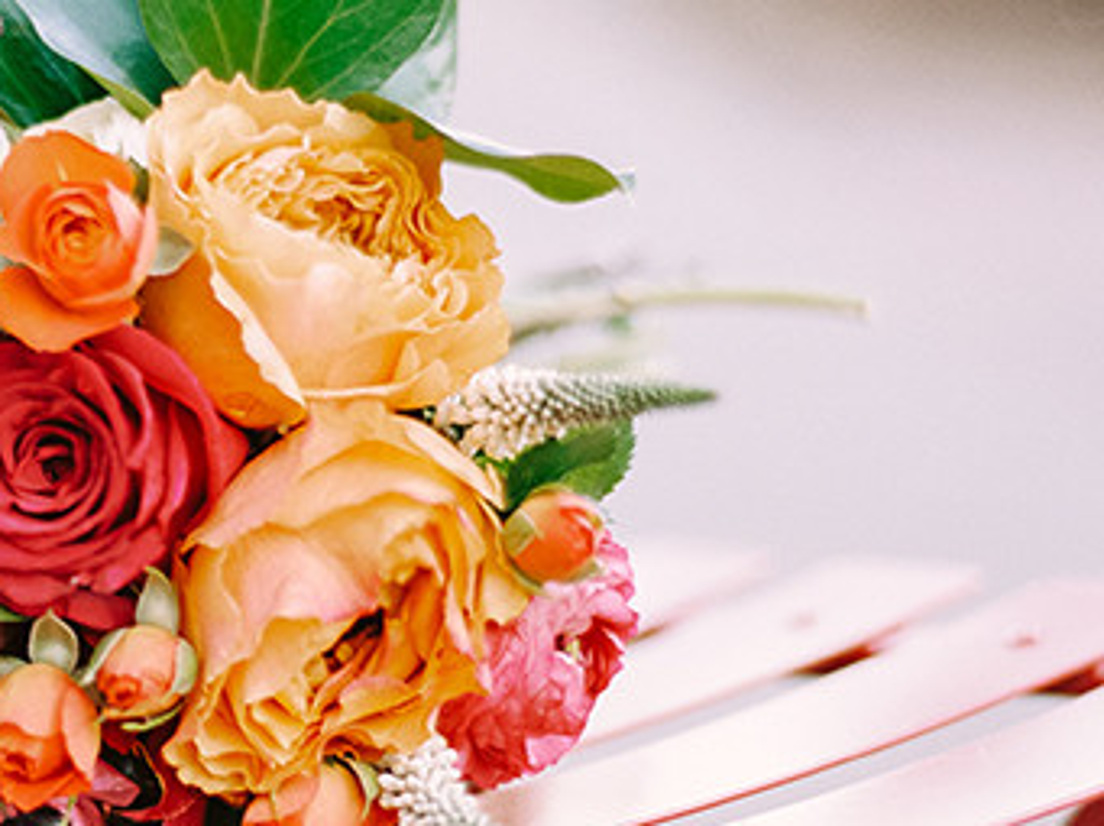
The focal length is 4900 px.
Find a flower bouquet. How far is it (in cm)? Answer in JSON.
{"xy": [111, 380], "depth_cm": 107.5}
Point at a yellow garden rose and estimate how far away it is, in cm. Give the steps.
Pixel: (338, 600)
Edge pixels: (215, 791), (445, 438)
Span in the image = √((445 - 215)² + (791 - 438)²) = 421 px
Actual span ≈ 9.2 cm
Distance = focal length × actual span / span in the image = 4900 × 9.2 / 421 = 107.1 cm
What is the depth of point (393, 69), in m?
1.125
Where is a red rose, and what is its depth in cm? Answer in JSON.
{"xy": [69, 471], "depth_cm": 107.4}
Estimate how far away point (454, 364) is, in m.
1.083
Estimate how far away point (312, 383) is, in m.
1.085
